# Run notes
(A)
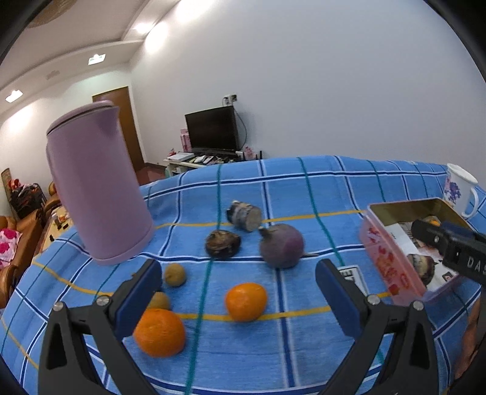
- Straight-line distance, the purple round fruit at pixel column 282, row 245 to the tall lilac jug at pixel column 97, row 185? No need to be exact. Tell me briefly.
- Looks like 9 in.
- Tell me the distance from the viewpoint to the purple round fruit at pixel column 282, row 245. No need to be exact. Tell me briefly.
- About 7 in.
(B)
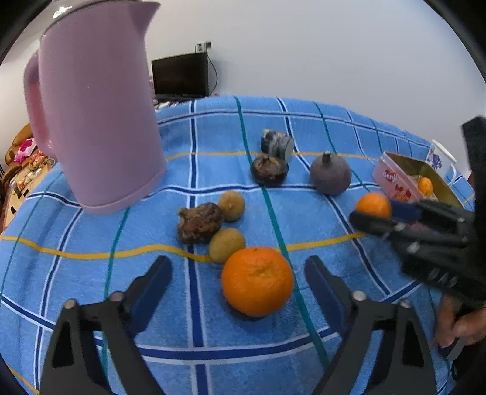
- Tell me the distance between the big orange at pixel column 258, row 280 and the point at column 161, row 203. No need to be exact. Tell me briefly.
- It comes to 5 in.
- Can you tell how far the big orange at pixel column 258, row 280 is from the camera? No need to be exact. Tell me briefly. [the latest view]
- It's 4 in away.
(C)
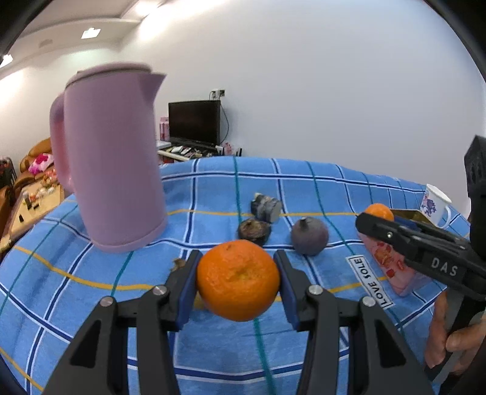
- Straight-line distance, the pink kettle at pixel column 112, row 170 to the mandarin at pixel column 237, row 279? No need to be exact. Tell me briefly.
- About 7 in, straight-line.
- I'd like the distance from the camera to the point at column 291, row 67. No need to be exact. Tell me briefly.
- About 44 in from the camera.
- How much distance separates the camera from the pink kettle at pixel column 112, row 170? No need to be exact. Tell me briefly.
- Depth: 7 in.
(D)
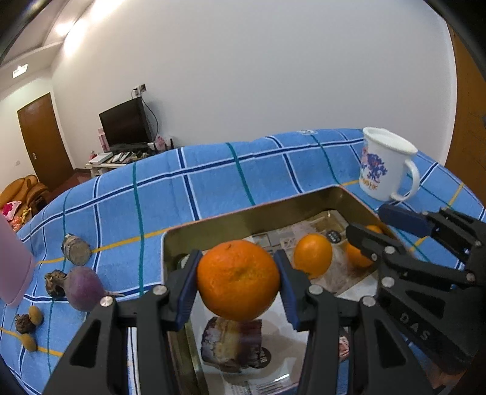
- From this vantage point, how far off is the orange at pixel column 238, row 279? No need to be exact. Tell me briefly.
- Roughly 3 in from the viewpoint.
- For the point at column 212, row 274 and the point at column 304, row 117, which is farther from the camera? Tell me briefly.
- I think the point at column 304, row 117.
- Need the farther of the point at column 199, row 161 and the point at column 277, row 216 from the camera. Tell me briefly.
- I'd go with the point at column 199, row 161.
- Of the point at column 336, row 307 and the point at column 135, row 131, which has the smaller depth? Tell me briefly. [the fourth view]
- the point at column 336, row 307
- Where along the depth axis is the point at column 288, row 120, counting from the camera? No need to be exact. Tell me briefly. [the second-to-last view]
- The depth is 53 in.
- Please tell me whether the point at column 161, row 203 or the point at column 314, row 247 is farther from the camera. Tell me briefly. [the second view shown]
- The point at column 161, row 203 is the farther one.
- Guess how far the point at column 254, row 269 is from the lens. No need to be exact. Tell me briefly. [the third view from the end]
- 4 in or so.
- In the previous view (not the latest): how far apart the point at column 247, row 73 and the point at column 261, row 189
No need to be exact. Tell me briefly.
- Looks like 61 in.
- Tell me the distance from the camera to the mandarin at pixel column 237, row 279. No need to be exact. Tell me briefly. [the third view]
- Its depth is about 3 in.
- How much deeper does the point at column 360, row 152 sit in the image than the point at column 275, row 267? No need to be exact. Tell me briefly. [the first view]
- The point at column 360, row 152 is farther by 34 in.
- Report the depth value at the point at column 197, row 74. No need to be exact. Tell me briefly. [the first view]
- About 69 in from the camera.
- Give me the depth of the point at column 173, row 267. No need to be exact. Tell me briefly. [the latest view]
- Roughly 7 in from the viewpoint.
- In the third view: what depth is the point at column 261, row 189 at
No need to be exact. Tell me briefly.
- Its depth is about 13 in.
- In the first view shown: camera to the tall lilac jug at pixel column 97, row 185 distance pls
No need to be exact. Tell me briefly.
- Estimated at 8 in.
